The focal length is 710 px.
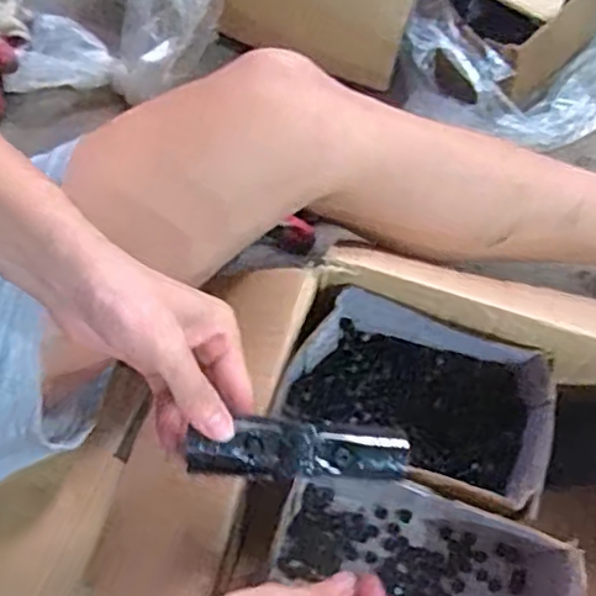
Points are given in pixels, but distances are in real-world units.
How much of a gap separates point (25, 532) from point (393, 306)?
1.159ft

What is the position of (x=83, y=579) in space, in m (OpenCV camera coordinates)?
(-0.174, 0.229, 0.582)

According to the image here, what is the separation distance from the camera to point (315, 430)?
416mm

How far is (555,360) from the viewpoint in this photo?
552 millimetres

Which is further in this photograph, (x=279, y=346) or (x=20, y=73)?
(x=20, y=73)

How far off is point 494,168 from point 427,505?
284mm

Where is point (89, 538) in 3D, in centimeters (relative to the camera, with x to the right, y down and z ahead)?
(-17.4, 20.1, 59.7)

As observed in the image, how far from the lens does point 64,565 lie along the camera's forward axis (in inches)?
23.03

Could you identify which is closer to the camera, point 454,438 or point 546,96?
point 454,438

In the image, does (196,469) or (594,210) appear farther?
(594,210)

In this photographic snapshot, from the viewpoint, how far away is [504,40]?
2.241ft

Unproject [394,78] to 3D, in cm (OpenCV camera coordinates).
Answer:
(10.1, -22.9, 74.4)

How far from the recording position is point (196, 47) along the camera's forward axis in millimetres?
722

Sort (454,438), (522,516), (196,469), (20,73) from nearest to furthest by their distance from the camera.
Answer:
(196,469)
(522,516)
(454,438)
(20,73)

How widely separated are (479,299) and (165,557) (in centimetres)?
33.3

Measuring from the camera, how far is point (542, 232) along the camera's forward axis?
60.0 centimetres

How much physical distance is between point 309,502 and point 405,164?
28.7 centimetres

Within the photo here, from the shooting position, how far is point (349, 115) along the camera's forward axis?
0.562m

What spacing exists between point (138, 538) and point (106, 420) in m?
0.103

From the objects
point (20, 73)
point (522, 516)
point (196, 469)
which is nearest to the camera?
point (196, 469)

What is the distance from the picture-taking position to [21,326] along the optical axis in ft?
1.663

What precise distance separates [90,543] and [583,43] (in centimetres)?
68.6

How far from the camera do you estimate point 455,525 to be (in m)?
0.579
